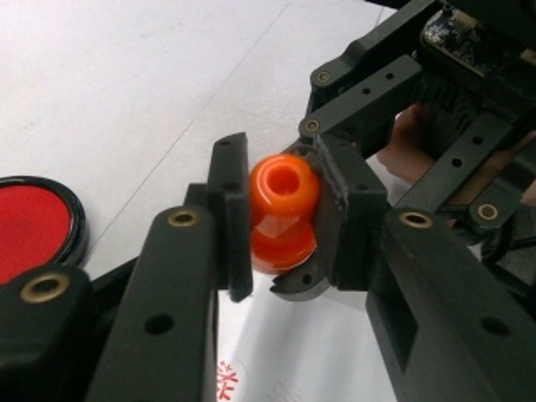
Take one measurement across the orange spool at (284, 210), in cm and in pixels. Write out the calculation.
Physical span ~ 3.3 cm
Edge pixels: (284, 154), (284, 270)
Span in pixels = 270 - 154 = 116 px
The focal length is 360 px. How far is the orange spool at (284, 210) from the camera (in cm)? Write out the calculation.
Depth = focal length * physical span / span in pixels = 360 * 3.3 / 116 = 10.2 cm
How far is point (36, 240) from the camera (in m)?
0.169
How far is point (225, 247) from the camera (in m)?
0.083
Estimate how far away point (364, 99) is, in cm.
13.1
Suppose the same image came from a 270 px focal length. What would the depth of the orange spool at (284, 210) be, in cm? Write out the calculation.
Depth = focal length * physical span / span in pixels = 270 * 3.3 / 116 = 7.7 cm
